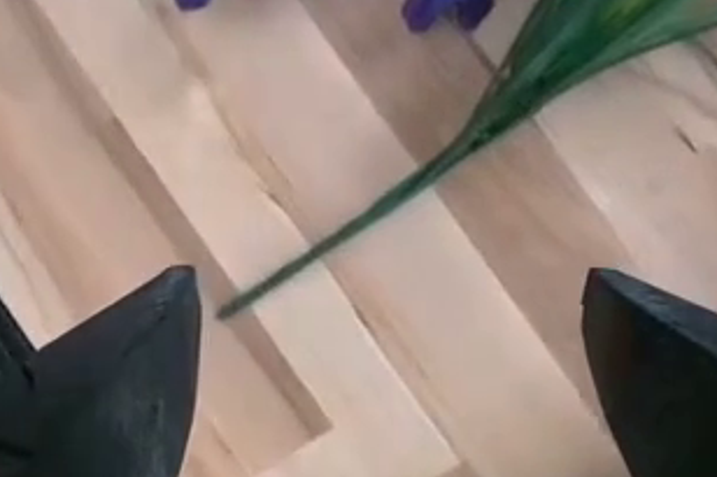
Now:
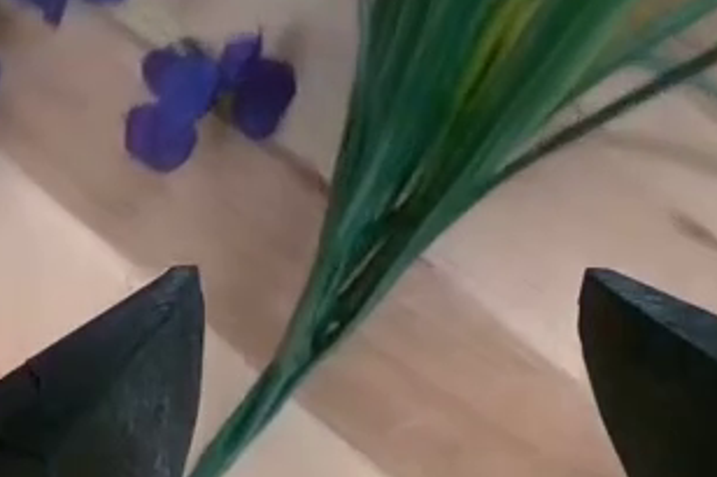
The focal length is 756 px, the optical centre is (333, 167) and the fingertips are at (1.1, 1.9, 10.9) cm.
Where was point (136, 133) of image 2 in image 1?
[411, 4]
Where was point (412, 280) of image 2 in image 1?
[523, 131]
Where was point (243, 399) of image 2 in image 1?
[405, 177]
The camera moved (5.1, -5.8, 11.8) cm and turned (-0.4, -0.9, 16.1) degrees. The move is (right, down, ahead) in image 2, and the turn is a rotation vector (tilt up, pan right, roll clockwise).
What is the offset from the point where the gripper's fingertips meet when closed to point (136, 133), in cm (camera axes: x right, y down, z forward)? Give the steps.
Match in image 1: (411, 4)
Lens distortion: small
Corrected for the turn = (411, 4) rotated by (0.4, 0.9, -16.1) degrees = (374, -19)
Disparity in x = 374 - 136 = 238 px
Pixels from centre = 374 - 333 = 41 px
Depth = (focal length * move right - pixels from centre * move ahead) / disparity = (756 * 5.1 - 41 * 11.8) / 238 = (3855.6 - 483.8) / 238 = 3371.8 / 238 = 14.2 cm
Right of the camera = (x - centre x) * depth / focal length = (136 - 333) * 14.2 / 756 = -3.7 cm
Down from the camera = (y - centre y) * depth / focal length = (133 - 167) * 14.2 / 756 = -0.6 cm
Offset = (right, down, depth) - fingertips = (-3.7, -0.6, 14.2) - (1.1, 1.9, 10.9) = (-4.8, -2.5, 3.3) cm
Would closing now pinch that exact spot? no
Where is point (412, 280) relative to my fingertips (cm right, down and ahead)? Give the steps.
Match in image 1: (523, 131)
Lens distortion: small
Corrected for the turn = (523, 131) rotated by (0.4, 0.9, -16.1) degrees = (517, 72)
Disparity in y = 72 - 280 = -208 px
Pixels from centre = 72 - 167 = -95 px
Depth = (focal length * move down - pixels from centre * move ahead) / disparity = (756 * (-5.8) - (-95) * 11.8) / (-208) = (-4384.8 - (-1121)) / (-208) = -3263.8 / (-208) = 15.7 cm
Right of the camera = (x - centre x) * depth / focal length = (412 - 333) * 15.7 / 756 = 1.6 cm
Down from the camera = (y - centre y) * depth / focal length = (280 - 167) * 15.7 / 756 = 2.3 cm
Offset = (right, down, depth) - fingertips = (1.6, 2.3, 15.7) - (1.1, 1.9, 10.9) = (0.5, 0.4, 4.8) cm
Would closing now pinch that exact spot? no
